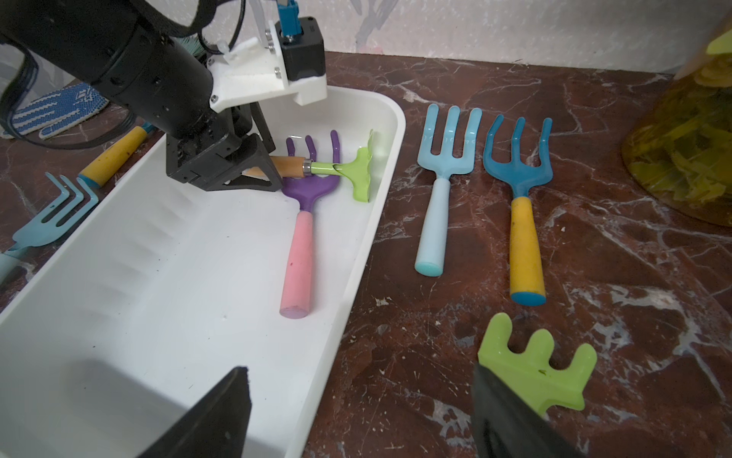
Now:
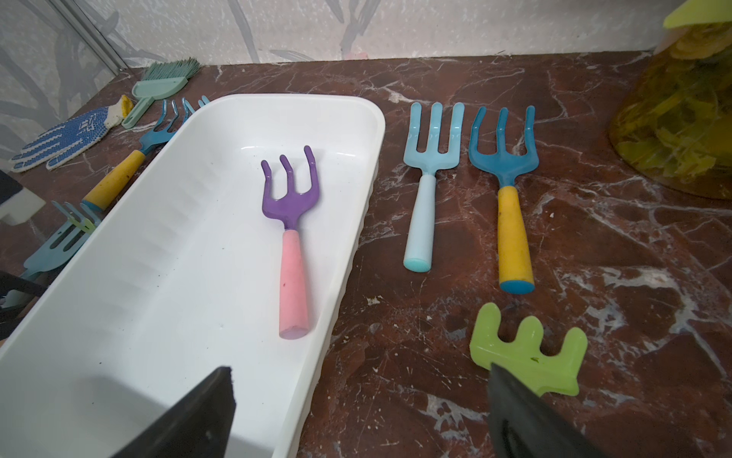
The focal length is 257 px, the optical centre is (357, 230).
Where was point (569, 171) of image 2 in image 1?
[581, 187]
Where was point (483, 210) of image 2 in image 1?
[495, 219]
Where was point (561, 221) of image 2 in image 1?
[572, 235]
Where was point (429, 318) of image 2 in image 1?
[438, 324]
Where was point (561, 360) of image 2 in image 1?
[568, 374]
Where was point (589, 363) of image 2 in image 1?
[594, 379]
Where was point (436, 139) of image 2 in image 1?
[451, 143]
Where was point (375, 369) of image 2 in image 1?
[382, 371]
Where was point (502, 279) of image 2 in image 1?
[514, 290]
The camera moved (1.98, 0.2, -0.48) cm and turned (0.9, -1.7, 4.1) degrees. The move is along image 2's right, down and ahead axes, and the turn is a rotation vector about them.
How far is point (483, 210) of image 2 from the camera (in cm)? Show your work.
Match in image 1: (495, 219)
Lens distortion: small
Corrected for the turn = (495, 219) rotated by (-0.9, 1.7, -4.1) degrees = (504, 213)
Shift in x = 504 - 483 = 21 px
Pixels from centre = 504 - 357 = 147 px
Depth = (focal length * move right - pixels from centre * move ahead) / shift = (257 * 1.98 - 147 * (-0.48)) / 21 = (508.86 - (-70.56)) / 21 = 579.42 / 21 = 27.6 cm
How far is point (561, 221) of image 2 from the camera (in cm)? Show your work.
Match in image 1: (572, 235)
Lens distortion: small
Corrected for the turn = (572, 235) rotated by (-0.9, 1.7, -4.1) degrees = (585, 223)
Shift in x = 585 - 561 = 24 px
Pixels from centre = 585 - 357 = 228 px
Depth = (focal length * move right - pixels from centre * move ahead) / shift = (257 * 1.98 - 228 * (-0.48)) / 24 = (508.86 - (-109.44)) / 24 = 618.3 / 24 = 25.8 cm
